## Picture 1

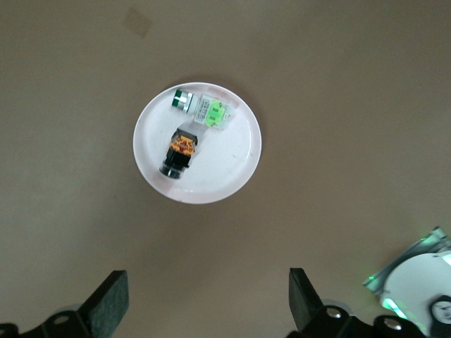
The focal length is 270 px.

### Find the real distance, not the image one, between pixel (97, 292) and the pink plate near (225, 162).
318 mm.

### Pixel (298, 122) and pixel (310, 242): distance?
239 mm.

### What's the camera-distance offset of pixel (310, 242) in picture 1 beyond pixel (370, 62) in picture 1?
125 mm.

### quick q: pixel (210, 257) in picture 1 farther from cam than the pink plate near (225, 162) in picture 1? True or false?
True.

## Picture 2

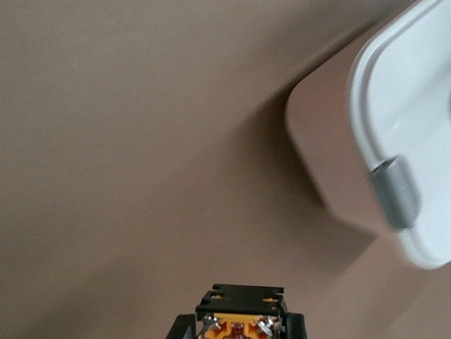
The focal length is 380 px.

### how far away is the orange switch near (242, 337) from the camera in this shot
138 mm.

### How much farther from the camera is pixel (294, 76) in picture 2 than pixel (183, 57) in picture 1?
88 mm.

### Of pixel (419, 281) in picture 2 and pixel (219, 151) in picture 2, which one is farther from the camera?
Pixel (419, 281) in picture 2.

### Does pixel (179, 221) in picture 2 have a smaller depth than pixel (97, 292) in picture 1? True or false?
False.

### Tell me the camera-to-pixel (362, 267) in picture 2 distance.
526 mm.

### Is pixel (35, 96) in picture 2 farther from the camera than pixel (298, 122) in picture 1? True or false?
False.

